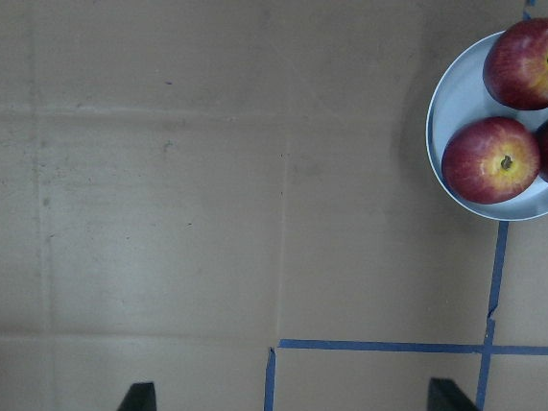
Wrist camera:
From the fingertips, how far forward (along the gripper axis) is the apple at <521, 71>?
23.3 centimeters
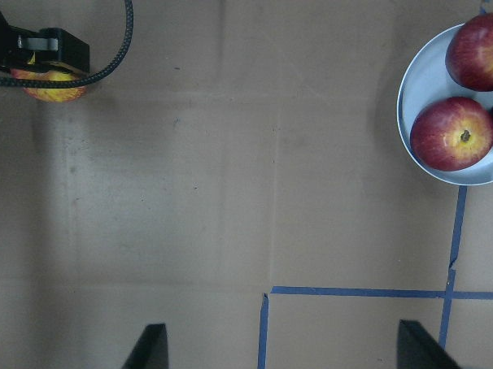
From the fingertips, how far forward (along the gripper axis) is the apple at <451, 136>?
23.7 centimeters
